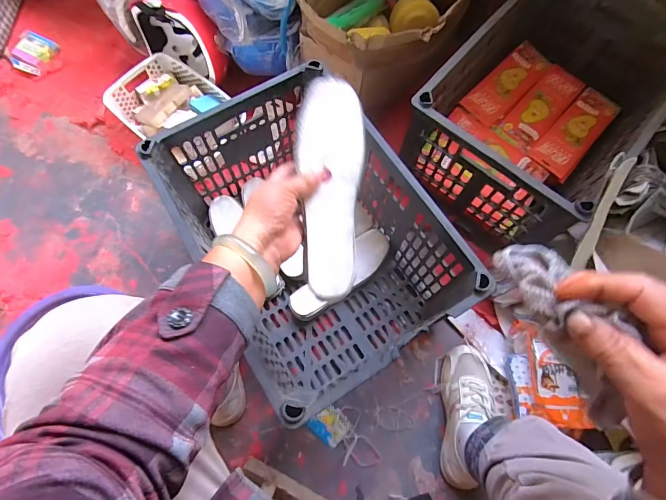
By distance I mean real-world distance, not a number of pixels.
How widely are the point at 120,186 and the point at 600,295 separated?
94.9cm

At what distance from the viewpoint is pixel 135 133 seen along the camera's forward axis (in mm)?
906

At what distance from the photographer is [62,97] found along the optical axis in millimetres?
975

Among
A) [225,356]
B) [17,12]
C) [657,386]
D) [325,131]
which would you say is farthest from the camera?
[17,12]

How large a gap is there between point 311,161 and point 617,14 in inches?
32.93

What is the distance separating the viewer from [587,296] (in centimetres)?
22.4

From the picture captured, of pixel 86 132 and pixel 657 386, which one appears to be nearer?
pixel 657 386

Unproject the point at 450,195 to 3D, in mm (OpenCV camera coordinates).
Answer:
(251, -116, 813)

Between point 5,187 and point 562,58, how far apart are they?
134.8 cm

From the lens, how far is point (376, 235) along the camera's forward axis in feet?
2.613

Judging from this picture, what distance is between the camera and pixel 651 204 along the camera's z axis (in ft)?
2.214

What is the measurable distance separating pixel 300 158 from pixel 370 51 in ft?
1.352

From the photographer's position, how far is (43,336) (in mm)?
315

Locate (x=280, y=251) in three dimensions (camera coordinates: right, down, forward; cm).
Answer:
(-5.3, 0.1, 37.8)

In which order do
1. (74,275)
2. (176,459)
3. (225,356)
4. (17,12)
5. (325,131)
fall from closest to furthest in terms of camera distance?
(176,459) < (225,356) < (325,131) < (74,275) < (17,12)

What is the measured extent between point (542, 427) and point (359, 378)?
242 mm

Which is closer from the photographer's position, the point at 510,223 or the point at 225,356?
the point at 225,356

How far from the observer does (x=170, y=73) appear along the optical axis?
922 mm

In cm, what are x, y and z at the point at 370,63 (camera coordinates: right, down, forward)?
(7.2, -36.2, 73.8)

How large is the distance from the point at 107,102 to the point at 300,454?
0.859 m

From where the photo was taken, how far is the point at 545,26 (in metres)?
0.869

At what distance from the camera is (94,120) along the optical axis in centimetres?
94.1

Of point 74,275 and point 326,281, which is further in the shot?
point 74,275
